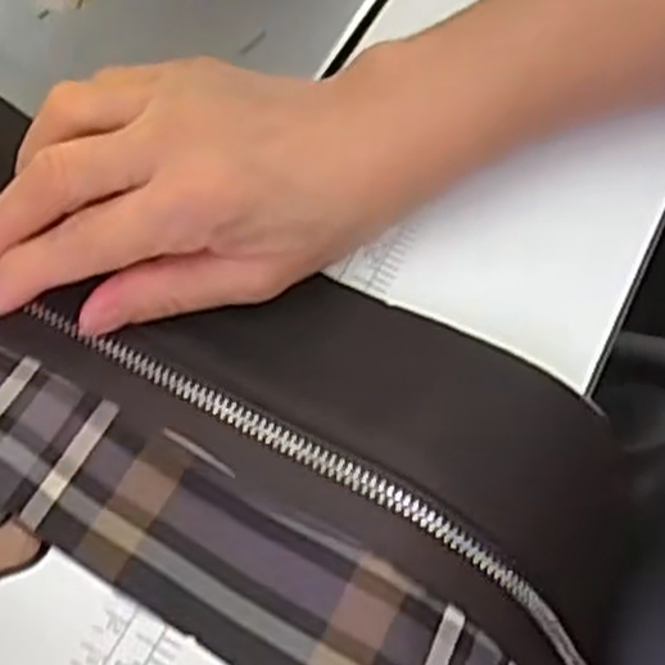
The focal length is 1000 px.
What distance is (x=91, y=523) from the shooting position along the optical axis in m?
0.275

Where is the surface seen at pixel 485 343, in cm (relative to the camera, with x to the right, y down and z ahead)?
(4.4, 0.3, 30.8)

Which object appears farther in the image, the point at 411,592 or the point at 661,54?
the point at 661,54

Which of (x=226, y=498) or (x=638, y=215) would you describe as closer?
(x=226, y=498)

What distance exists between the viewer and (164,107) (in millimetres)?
278

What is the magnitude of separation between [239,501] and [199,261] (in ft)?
0.225

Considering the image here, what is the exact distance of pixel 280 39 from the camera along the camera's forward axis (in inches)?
16.27

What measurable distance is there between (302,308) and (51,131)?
0.093 metres

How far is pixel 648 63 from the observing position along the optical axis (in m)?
0.348

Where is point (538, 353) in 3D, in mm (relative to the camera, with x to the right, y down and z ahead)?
(59, 6, 310)

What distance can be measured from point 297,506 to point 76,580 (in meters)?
0.063

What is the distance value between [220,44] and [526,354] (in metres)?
0.193

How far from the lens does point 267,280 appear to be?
0.294 m

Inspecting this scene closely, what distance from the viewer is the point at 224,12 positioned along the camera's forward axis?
0.402 meters

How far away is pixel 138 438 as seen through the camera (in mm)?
286

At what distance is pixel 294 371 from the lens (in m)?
0.300

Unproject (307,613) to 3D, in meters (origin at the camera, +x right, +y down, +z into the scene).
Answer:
(-0.008, 0.073, 0.270)

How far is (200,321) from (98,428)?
0.044m

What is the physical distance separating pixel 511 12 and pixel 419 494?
6.22 inches

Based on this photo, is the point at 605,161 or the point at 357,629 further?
the point at 605,161

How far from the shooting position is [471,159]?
32.0 centimetres
